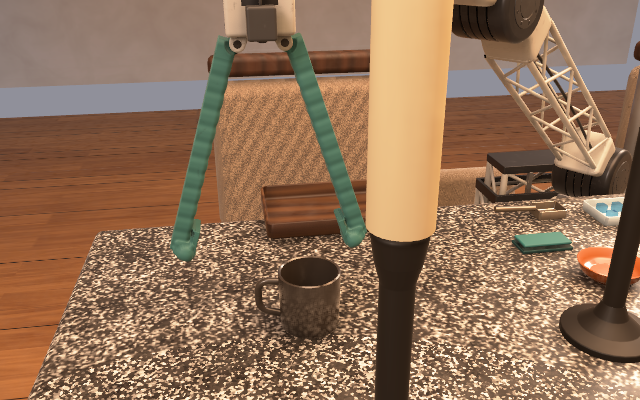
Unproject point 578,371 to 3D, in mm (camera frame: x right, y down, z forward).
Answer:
(347, 230, 800)

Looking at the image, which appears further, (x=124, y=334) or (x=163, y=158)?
(x=163, y=158)

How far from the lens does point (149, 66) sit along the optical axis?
233.15 inches

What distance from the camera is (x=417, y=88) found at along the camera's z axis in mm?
392

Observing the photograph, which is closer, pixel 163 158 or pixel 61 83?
pixel 163 158

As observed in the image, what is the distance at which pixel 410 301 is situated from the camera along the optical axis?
1.560 ft

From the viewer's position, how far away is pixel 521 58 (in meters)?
1.039

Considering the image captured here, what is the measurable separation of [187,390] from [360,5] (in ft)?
18.733

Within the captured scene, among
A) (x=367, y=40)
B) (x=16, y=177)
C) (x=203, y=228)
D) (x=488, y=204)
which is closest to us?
(x=203, y=228)

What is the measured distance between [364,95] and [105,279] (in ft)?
2.906

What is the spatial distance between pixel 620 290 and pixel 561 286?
0.556 ft

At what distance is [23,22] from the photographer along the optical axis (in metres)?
5.590

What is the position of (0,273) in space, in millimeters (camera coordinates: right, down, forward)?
(-1363, 313, 2541)

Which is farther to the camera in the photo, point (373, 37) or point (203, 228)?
point (203, 228)

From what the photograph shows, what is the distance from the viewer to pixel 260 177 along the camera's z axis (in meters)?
1.677

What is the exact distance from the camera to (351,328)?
892 mm

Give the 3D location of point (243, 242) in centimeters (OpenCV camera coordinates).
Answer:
(-14.8, 8.2, 114.9)

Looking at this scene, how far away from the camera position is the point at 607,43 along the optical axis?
6.577 meters

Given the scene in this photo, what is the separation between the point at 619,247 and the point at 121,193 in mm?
2954

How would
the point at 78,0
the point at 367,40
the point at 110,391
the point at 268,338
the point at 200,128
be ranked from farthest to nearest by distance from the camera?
the point at 367,40 → the point at 78,0 → the point at 268,338 → the point at 110,391 → the point at 200,128

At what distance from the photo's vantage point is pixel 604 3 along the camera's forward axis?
6.391m

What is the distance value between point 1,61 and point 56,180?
9.477 ft

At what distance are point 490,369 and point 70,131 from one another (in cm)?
426.0
